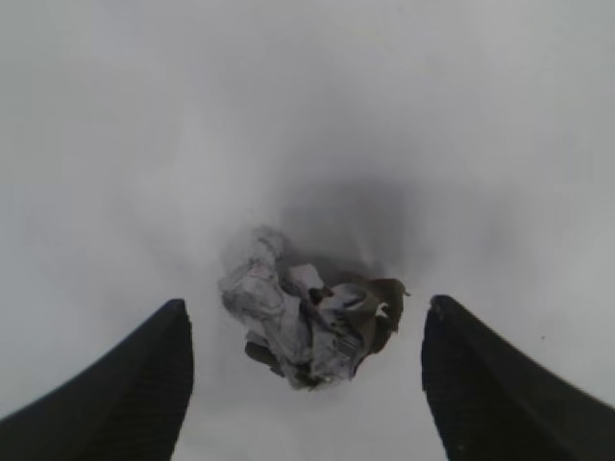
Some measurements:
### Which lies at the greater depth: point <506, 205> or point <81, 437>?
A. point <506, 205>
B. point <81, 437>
A

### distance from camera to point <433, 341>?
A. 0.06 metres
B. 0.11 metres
B

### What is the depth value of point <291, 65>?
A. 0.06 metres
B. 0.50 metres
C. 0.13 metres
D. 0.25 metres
C

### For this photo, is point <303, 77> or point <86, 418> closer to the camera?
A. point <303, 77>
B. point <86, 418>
B

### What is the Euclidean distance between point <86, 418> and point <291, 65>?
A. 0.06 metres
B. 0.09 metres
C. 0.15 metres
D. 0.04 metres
B

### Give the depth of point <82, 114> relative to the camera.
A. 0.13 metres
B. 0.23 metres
A

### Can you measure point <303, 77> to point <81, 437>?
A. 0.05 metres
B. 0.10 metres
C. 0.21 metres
B

